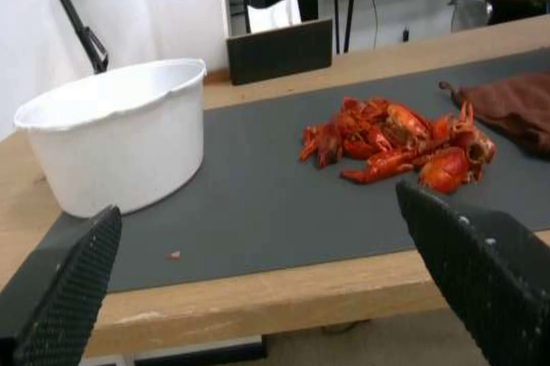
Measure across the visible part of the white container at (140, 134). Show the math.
Actual size ≈ 18.9 cm
Edges: (39, 165), (203, 116)
Size in pixels = √((203 − 39)² + (165 − 116)²) = 171 px
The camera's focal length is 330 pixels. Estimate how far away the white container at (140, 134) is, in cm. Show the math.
Distance = focal length × actual size ÷ size in pixels = 330 × 18.9 ÷ 171 = 36.5 cm
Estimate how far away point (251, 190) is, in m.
0.365
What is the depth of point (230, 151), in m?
0.453
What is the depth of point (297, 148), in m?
0.430
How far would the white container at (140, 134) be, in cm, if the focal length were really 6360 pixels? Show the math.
Distance = focal length × actual size ÷ size in pixels = 6360 × 18.9 ÷ 171 = 702.9 cm
